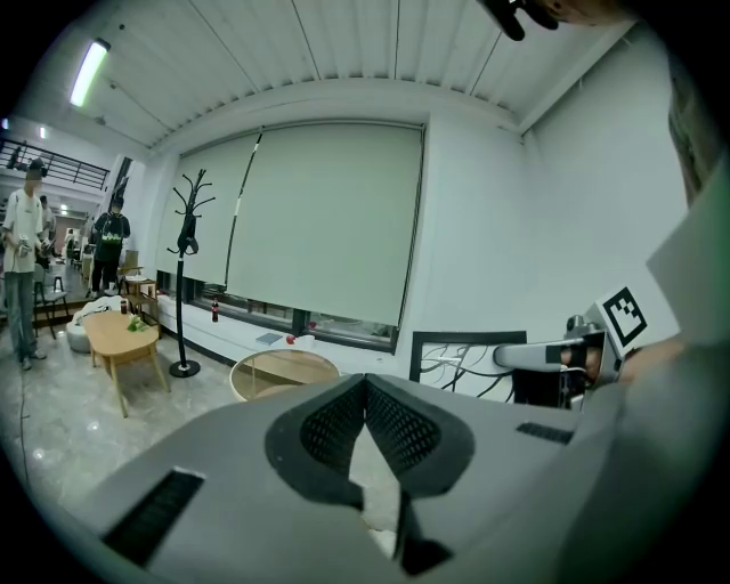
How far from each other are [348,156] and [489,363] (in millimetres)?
1810

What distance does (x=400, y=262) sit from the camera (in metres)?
1.393

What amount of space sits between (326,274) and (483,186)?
1486mm

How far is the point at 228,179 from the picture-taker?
56.56 inches

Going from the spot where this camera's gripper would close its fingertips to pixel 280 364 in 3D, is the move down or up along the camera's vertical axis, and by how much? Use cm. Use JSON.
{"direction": "down", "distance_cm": 48.1}

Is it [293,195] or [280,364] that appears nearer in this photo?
[280,364]

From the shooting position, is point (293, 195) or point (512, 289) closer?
point (512, 289)

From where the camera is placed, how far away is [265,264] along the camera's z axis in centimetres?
145.7

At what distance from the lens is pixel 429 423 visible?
52mm

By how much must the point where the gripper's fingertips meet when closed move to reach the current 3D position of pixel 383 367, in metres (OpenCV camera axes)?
(0.135, 0.544, 1.150)

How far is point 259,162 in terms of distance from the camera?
4.619 feet

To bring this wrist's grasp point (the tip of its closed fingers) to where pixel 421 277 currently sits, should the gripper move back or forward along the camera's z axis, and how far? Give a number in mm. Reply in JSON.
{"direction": "forward", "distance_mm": 1069}

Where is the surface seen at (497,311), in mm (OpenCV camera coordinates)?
(1041, 168, 1156)

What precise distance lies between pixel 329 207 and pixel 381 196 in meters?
0.462

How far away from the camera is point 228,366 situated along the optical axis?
1.351 metres

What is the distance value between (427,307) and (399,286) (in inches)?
12.08

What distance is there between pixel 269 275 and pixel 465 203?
5.755ft

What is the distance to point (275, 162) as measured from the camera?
1399 millimetres

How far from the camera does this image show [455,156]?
1101 millimetres

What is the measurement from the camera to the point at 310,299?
1446 millimetres

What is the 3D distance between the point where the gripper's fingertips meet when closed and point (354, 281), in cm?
131.9

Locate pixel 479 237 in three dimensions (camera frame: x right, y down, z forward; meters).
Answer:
(0.861, -0.399, 1.132)

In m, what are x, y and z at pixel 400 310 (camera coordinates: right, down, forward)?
(0.297, 0.169, 1.414)

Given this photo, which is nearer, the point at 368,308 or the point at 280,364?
the point at 280,364

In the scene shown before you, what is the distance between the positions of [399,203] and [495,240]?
833 mm
